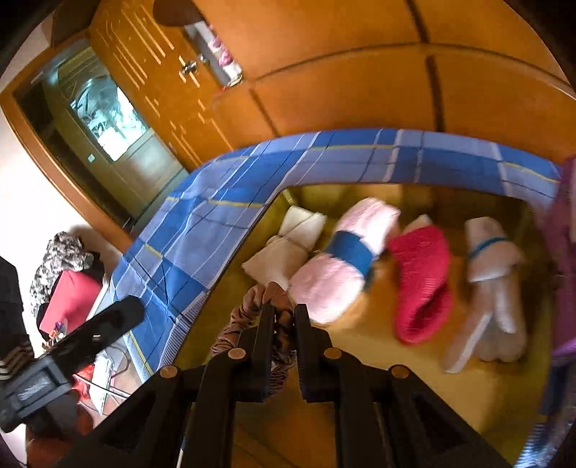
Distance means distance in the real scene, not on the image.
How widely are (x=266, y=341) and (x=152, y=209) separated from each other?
3.220 meters

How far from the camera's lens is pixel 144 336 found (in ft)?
0.956

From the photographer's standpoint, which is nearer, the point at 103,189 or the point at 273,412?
the point at 273,412

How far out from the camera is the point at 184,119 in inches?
45.68

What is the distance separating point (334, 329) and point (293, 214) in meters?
0.134

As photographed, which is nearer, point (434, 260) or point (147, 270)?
point (434, 260)

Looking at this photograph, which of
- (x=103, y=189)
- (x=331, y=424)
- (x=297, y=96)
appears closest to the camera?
(x=331, y=424)

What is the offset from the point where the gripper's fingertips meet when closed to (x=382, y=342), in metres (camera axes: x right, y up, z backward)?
(0.082, -0.040, -0.031)

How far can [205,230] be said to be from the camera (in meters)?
0.379

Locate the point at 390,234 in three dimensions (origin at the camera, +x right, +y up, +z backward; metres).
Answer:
(0.099, 0.015, -0.188)

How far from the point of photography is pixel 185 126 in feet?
4.000

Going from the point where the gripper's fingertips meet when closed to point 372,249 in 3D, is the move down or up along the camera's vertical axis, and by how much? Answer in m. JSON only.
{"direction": "up", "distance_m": 0.038}

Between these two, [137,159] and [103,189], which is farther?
[137,159]

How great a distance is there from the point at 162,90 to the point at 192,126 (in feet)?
1.140

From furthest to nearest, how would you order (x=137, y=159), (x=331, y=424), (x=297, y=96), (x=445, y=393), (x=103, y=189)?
1. (x=137, y=159)
2. (x=103, y=189)
3. (x=297, y=96)
4. (x=331, y=424)
5. (x=445, y=393)

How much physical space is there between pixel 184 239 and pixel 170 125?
4.601 ft

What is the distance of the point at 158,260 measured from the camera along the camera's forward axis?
0.408 meters

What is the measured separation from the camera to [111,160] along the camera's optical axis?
2275 millimetres

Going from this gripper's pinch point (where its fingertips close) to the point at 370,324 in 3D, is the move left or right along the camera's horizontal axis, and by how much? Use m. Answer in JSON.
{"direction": "right", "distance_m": 0.075}

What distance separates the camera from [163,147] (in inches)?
110.74

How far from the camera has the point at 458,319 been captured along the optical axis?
13.6 centimetres

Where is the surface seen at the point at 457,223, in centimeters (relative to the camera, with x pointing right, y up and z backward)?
(17.6, 2.8, -17.2)

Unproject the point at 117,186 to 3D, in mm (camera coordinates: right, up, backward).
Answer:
(-2424, 946, -2466)

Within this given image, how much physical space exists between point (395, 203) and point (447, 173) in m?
0.120

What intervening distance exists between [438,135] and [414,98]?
79 mm

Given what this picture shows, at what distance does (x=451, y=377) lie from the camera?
0.113m

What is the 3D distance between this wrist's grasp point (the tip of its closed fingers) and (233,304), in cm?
11.2
